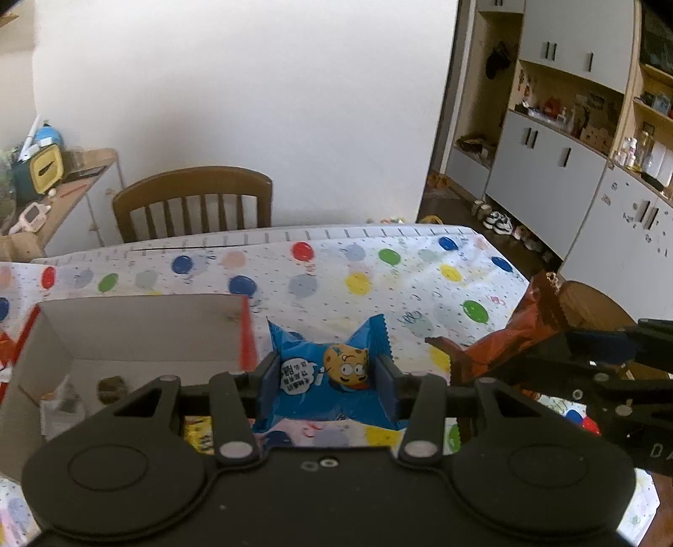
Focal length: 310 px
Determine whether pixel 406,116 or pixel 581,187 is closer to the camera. Pixel 406,116 is closest.
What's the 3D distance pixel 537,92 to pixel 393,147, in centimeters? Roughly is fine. My estimate is 185 centimeters.
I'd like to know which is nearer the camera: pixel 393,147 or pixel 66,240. It's pixel 66,240.
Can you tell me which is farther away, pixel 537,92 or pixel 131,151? Farther: pixel 537,92
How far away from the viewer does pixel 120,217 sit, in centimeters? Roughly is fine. Approximately 67 centimeters.
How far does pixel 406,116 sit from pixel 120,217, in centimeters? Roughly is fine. Roughly 106 centimeters in a straight line.
